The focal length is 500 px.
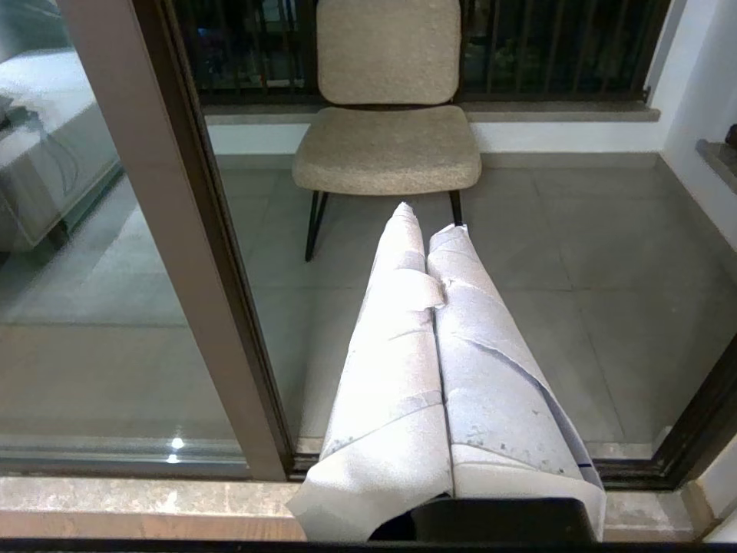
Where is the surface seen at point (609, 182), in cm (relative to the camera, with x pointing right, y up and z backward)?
(105.7, 40.8, -212.9)

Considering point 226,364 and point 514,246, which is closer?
point 226,364

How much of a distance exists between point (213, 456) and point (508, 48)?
193.8 centimetres

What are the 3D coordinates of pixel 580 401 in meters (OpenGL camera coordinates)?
(0.612, -0.362, -1.392)

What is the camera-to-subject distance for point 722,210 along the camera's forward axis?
1.748m

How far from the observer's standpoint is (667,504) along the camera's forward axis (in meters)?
1.106

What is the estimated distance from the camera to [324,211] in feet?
6.855

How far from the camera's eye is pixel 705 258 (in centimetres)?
176.1

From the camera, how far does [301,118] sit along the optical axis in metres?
2.252

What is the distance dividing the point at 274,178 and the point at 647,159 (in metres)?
1.702

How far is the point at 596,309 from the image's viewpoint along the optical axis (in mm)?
1630

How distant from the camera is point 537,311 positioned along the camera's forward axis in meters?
1.645

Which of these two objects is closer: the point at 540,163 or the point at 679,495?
the point at 679,495

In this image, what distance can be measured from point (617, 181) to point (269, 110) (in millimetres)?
1574

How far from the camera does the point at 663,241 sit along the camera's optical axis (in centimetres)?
183.8

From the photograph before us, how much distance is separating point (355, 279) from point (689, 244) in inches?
49.87

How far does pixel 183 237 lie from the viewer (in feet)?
2.358

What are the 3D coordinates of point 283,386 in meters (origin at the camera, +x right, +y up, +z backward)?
(-0.252, -0.334, -1.477)

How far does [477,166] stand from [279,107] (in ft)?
3.546

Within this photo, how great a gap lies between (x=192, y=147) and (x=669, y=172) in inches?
83.75

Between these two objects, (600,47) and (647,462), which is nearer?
(647,462)
